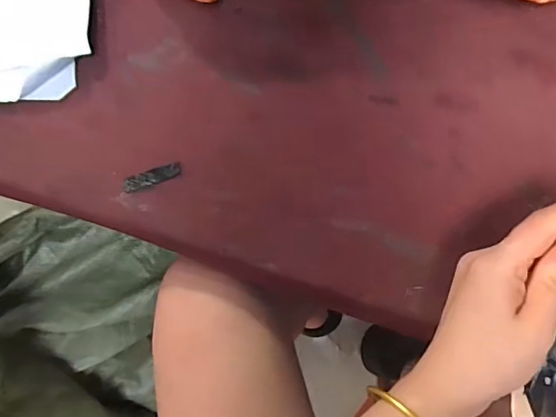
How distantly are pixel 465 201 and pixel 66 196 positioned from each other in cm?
27.4

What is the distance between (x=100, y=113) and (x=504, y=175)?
281 mm

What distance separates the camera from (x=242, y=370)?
14.96 inches

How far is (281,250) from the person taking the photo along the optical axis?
1.102ft

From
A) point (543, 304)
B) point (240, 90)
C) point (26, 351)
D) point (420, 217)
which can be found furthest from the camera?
point (26, 351)

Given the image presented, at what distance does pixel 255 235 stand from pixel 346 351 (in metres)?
0.71

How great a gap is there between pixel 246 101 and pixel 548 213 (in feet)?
0.68

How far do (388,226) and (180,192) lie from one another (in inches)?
5.57

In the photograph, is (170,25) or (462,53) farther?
(170,25)

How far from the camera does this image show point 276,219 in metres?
0.34

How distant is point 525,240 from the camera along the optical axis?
252mm

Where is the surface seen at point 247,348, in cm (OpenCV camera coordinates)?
(-2.3, 10.8, 38.4)

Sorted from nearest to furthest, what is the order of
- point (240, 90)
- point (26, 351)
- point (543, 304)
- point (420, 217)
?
1. point (543, 304)
2. point (420, 217)
3. point (240, 90)
4. point (26, 351)

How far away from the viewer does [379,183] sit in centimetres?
33.0

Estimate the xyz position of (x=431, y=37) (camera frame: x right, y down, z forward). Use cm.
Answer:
(10.5, -11.6, 34.1)

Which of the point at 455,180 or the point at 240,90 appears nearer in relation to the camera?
the point at 455,180

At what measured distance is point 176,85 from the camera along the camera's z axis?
1.199ft

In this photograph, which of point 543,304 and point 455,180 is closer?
point 543,304

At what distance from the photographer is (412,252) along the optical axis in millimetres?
316

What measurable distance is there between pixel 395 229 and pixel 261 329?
0.456ft

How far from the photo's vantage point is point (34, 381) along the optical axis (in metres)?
0.65

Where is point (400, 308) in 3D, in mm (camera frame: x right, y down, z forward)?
(81, 66, 319)

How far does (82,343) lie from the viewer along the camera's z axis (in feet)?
2.39
